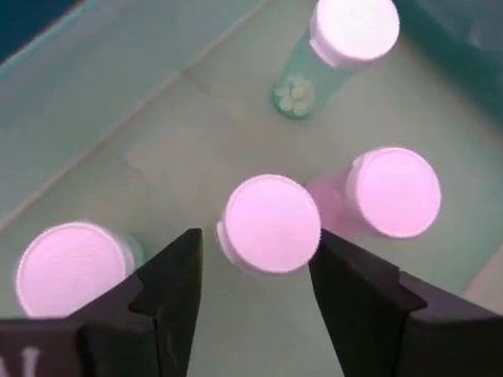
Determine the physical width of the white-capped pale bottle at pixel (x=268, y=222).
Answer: 25 millimeters
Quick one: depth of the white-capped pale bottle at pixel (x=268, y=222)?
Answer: 84 millimeters
